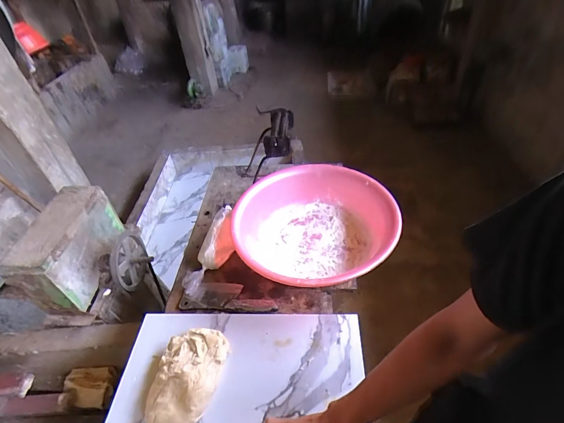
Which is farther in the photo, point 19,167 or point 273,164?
point 19,167

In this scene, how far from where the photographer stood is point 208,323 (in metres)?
0.751

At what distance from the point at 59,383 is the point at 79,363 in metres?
0.146

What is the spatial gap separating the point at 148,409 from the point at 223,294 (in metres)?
0.279

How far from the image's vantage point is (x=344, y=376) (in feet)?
2.054

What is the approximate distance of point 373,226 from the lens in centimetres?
83.1

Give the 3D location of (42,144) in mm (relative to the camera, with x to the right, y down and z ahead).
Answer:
(-1233, -343, 1646)

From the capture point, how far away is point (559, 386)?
24.1cm

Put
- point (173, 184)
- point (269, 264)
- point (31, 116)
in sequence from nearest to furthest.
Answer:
1. point (269, 264)
2. point (31, 116)
3. point (173, 184)

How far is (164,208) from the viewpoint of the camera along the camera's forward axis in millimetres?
2342

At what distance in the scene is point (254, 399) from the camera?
615 millimetres

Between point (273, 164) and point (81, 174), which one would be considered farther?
point (81, 174)

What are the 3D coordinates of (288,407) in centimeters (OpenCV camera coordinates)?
(1.2, 36.6, 60.0)

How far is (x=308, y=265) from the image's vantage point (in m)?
0.838

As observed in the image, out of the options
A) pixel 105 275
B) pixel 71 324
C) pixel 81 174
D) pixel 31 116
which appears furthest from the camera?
pixel 81 174

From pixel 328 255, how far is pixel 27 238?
33.81 inches

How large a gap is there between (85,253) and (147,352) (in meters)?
0.473

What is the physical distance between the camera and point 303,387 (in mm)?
618

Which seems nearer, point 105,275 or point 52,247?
point 52,247

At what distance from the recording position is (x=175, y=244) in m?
2.127

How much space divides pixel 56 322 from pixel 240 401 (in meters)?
0.722

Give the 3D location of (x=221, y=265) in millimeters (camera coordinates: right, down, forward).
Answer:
(-163, 144, 863)

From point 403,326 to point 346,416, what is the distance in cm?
128.9
